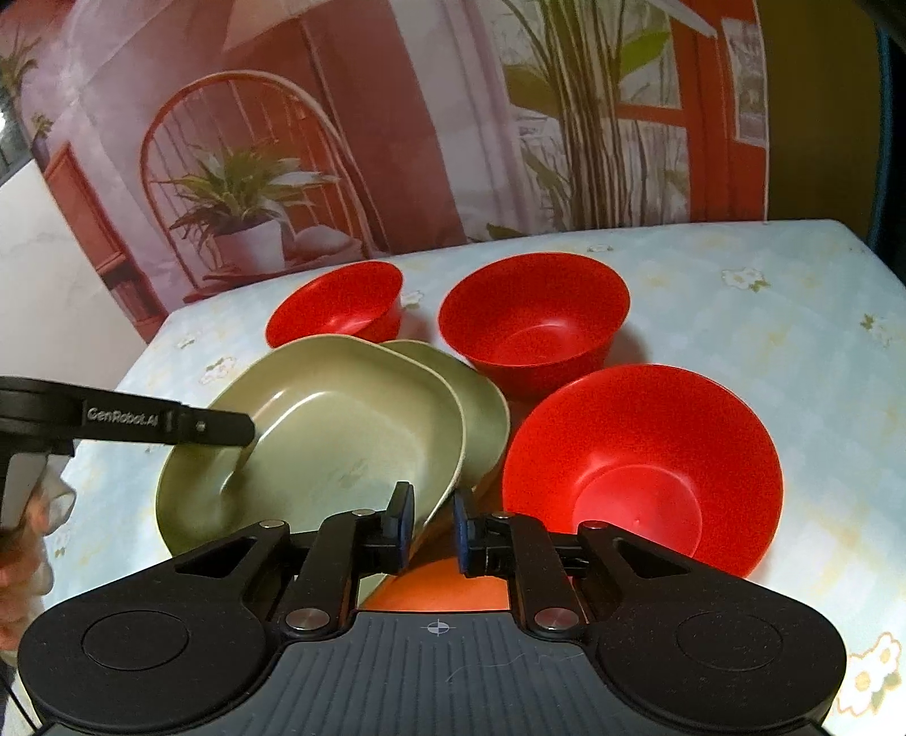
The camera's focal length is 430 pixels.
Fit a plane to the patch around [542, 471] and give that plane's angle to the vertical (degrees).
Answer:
27
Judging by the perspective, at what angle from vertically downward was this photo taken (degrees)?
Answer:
50
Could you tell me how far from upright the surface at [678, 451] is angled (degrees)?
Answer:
29
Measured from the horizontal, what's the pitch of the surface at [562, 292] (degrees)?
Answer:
62
